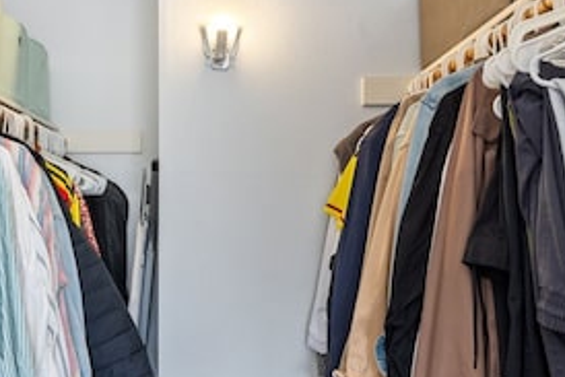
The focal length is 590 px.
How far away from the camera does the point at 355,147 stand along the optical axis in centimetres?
178

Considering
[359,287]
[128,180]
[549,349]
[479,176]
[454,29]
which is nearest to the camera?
[549,349]

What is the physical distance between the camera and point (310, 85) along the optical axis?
1.96 metres

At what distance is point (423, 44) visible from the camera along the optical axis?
1.96 m

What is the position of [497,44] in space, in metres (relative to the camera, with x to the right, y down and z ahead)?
(0.44, -0.30, 1.30)

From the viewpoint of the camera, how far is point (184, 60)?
1.91 meters

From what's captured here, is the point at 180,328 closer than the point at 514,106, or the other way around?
the point at 514,106

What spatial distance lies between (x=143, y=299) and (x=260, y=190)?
0.60m

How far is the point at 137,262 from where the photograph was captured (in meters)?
2.07

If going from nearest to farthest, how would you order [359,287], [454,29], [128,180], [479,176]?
[479,176]
[359,287]
[454,29]
[128,180]

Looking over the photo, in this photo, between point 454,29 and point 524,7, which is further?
point 454,29

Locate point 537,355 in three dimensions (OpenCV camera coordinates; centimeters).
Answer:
(37, 25, 91)

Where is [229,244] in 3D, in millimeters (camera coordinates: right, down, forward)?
(-175, 182, 1901)

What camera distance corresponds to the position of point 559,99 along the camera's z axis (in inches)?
35.3

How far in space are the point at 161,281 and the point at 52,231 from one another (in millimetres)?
611

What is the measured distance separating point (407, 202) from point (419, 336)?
0.89ft

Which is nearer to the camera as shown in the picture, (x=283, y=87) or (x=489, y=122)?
(x=489, y=122)

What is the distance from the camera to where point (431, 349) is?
103 cm

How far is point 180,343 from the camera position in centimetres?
186

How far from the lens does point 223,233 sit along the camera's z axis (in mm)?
1898

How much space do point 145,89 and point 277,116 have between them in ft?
2.59

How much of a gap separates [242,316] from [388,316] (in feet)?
2.66

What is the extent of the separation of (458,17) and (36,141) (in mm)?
1334
